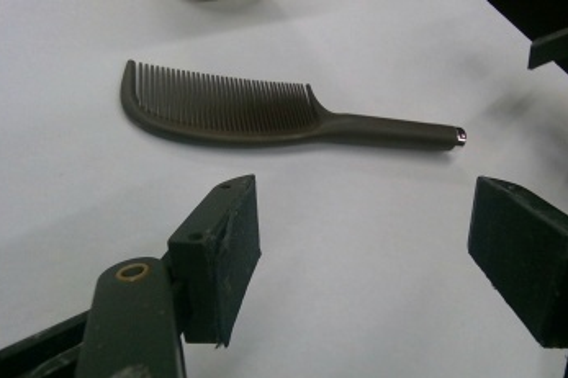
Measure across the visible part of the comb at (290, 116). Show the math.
True span ≈ 21.7 cm
Opposite edges: (121, 94), (465, 140)
Span in the image = √((465 − 121)² + (140 − 94)²) = 347 px
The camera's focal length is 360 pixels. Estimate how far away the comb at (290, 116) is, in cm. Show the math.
Depth = focal length × true span / span in the image = 360 × 21.7 / 347 = 22.5 cm
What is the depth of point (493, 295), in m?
0.221
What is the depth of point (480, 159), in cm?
29.1
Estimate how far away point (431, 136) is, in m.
0.243
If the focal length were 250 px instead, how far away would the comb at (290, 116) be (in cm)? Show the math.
Depth = focal length × true span / span in the image = 250 × 21.7 / 347 = 15.6 cm
